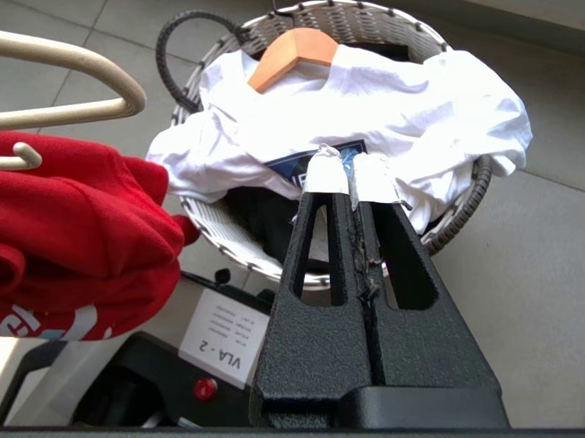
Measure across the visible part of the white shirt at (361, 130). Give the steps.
Actual span ~ 37.9 cm
Endpoints: (204, 107), (524, 154)
Span in pixels = sqrt((524 - 204)**2 + (154 - 107)**2) = 323 px
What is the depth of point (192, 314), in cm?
61.0
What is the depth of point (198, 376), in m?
0.597
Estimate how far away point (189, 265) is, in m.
0.875
